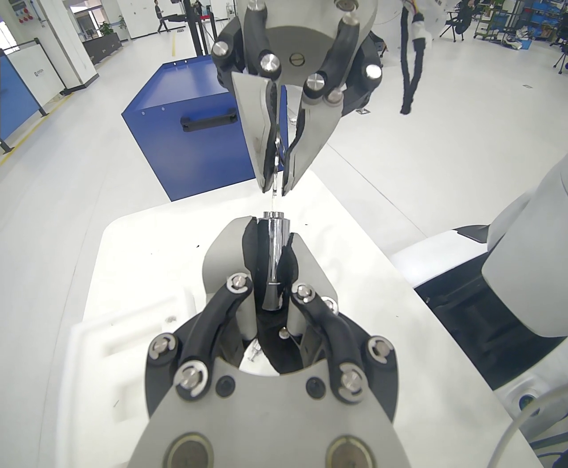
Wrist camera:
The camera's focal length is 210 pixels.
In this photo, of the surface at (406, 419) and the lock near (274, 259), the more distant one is the surface at (406, 419).
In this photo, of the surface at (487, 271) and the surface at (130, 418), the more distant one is the surface at (487, 271).
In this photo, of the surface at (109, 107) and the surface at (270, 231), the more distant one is the surface at (109, 107).
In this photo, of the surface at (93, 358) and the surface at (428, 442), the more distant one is the surface at (93, 358).
